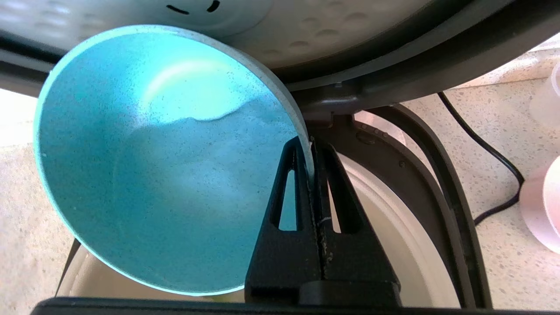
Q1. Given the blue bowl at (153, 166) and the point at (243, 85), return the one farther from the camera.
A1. The farther one is the blue bowl at (153, 166).

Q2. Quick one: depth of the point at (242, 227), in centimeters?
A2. Estimated at 15.3 cm.

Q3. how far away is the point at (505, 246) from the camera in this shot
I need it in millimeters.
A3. Maybe 294 mm.

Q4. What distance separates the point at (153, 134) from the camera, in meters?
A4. Roughly 0.157 m.

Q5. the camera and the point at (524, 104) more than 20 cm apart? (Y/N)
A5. Y

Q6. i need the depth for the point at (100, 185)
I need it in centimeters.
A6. Approximately 14.3 cm.

